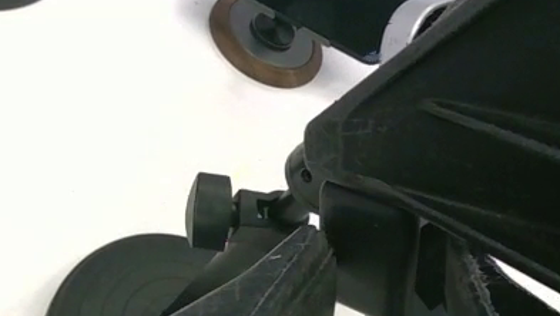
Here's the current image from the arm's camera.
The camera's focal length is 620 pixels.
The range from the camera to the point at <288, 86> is 48.5 centimeters.
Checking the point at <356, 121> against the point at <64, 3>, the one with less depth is the point at <356, 121>.
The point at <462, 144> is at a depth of 11.6 centimeters.
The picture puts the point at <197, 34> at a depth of 47.4 centimeters.
